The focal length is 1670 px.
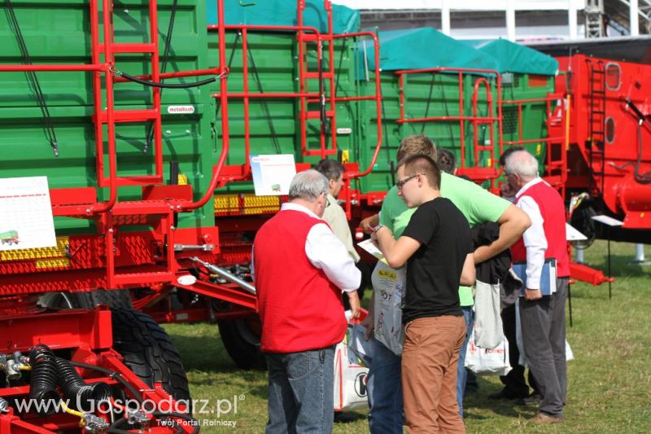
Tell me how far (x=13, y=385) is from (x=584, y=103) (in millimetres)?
15765

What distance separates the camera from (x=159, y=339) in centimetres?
977

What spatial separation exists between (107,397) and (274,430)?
864mm

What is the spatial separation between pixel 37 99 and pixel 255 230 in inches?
196

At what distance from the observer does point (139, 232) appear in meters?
9.34

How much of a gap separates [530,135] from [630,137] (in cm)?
151

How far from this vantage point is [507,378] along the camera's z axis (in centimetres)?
1249

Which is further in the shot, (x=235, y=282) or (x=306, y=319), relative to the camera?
(x=235, y=282)

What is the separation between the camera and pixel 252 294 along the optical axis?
40.1 ft

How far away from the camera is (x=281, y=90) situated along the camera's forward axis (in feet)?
45.2

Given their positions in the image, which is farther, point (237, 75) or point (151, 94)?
point (237, 75)

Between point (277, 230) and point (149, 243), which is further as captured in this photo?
point (149, 243)

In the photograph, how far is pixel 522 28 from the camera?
55.7m

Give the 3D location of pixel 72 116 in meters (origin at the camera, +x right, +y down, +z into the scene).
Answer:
(-1.35, -0.54, 8.91)

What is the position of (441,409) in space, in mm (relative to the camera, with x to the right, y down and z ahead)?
(570, 947, 8206)

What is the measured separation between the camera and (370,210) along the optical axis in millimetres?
17342

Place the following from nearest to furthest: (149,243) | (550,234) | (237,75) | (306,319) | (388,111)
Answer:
(306,319), (149,243), (550,234), (237,75), (388,111)

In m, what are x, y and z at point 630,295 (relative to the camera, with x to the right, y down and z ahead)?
(3.89, 1.00, 21.31)

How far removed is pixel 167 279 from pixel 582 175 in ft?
52.7

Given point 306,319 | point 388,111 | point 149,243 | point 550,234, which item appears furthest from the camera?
point 388,111

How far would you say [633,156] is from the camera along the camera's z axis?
80.3ft

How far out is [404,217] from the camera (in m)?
8.57

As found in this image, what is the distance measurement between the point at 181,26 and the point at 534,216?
2683mm
